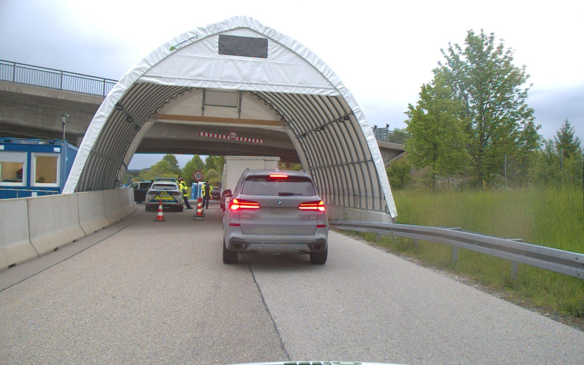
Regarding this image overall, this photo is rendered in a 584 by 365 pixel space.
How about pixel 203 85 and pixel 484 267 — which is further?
pixel 203 85

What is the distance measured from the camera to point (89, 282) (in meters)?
7.44

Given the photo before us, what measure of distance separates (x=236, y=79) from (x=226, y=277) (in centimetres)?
926

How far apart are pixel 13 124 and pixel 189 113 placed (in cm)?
1258

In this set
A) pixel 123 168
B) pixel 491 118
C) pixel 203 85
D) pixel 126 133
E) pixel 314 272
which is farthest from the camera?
pixel 491 118

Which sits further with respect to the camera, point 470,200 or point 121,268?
point 470,200

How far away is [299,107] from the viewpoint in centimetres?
2293

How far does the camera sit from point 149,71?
15368 mm

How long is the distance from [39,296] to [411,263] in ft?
21.4

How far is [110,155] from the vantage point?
20189 millimetres

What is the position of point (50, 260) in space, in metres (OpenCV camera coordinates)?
(-4.77, 1.50, 9.53)

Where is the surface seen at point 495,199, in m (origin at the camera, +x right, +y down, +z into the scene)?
(5.66, 0.54, 13.97)

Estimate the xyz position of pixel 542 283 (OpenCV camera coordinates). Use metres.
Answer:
(3.89, 1.57, 7.77)

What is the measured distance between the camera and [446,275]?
8513 mm

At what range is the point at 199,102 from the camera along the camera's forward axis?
25.5 metres

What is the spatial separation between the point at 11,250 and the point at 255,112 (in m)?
18.2

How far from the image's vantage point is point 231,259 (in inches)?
340

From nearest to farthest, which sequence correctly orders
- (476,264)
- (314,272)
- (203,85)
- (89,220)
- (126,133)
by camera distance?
(314,272) → (476,264) → (89,220) → (203,85) → (126,133)

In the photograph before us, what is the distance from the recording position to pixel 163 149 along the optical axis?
46377 millimetres

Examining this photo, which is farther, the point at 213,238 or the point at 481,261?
the point at 213,238

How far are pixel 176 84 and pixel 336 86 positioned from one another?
17.3 ft

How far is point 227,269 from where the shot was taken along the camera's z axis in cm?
852

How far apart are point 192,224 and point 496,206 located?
10.1 meters
